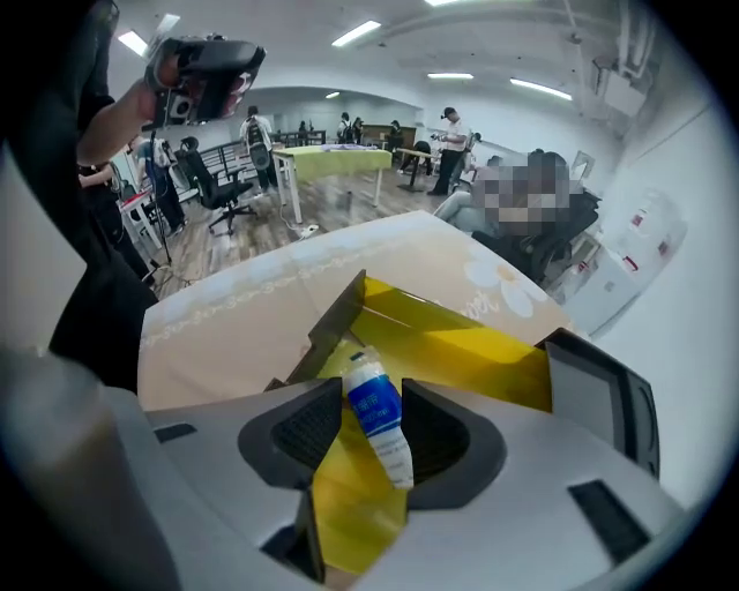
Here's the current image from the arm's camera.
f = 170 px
- For this image, is the open yellow-lined box at column 462, row 346 less than 10 cm away from the camera?
- No.
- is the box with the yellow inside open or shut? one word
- Open
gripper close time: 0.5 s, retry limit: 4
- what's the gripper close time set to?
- The gripper close time is set to 0.5 s.
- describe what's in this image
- A gripper holds a small white and blue item over a yellow-lined box on a table with a floral cloth, with several people in a large room behind.
- Compute the depth of the point at column 232, row 208 in camera coordinates.
- Around 160.1 cm.
- Depth to the point at column 456, row 146, please.
- Around 252.9 cm.
- Between the point at column 411, row 229 and the point at column 412, row 333, which is further from where the shot was taken?
- The point at column 411, row 229.
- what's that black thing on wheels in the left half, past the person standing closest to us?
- an office chair
